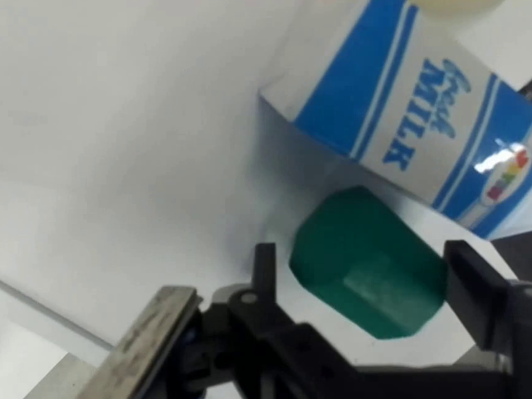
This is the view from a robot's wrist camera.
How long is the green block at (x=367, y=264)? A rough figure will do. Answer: 55 mm
